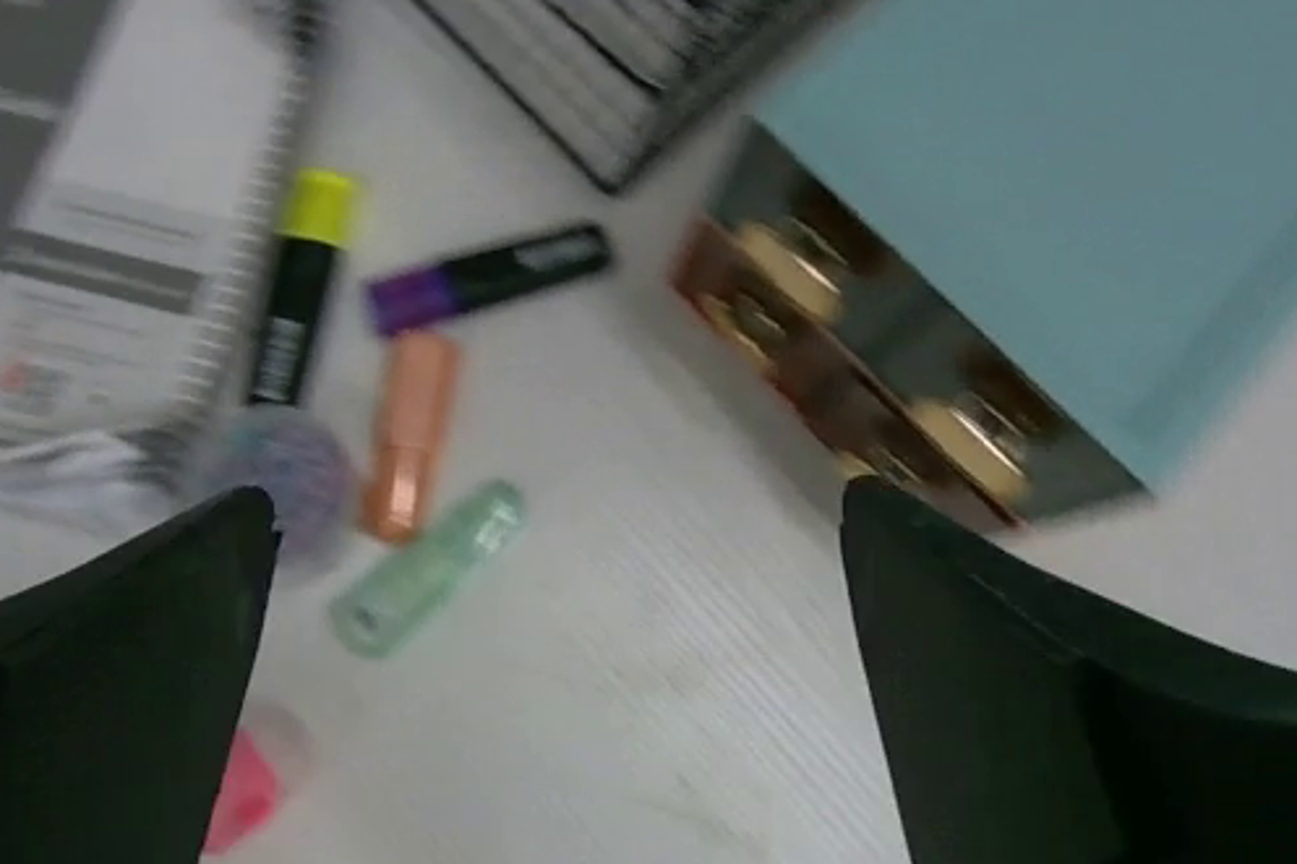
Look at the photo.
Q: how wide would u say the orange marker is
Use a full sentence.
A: The width across the orange marker works out to 26 millimetres.
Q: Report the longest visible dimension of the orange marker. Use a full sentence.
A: Tip to tip, the orange marker measures about 85 millimetres.
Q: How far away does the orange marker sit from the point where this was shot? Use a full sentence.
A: The distance from the camera to the orange marker is 407 millimetres.
